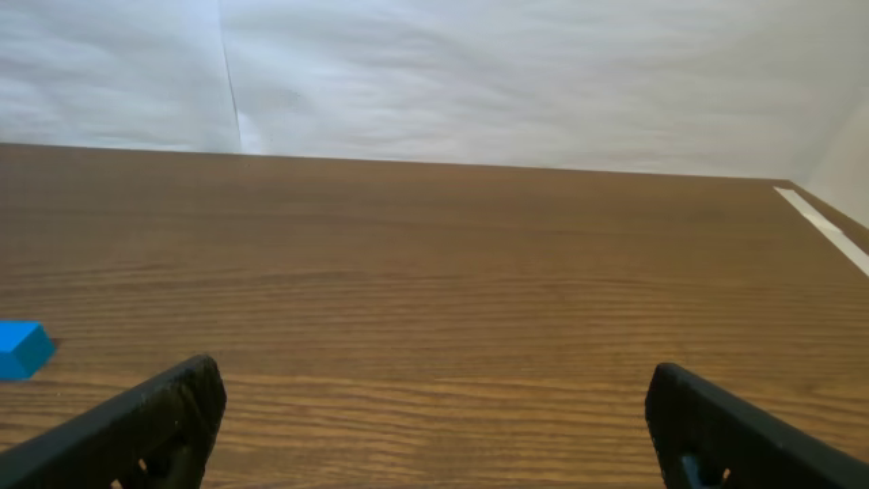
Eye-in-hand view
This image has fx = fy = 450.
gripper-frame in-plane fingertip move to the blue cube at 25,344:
left 26.5 cm / down 11.4 cm
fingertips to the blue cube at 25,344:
32.2 cm
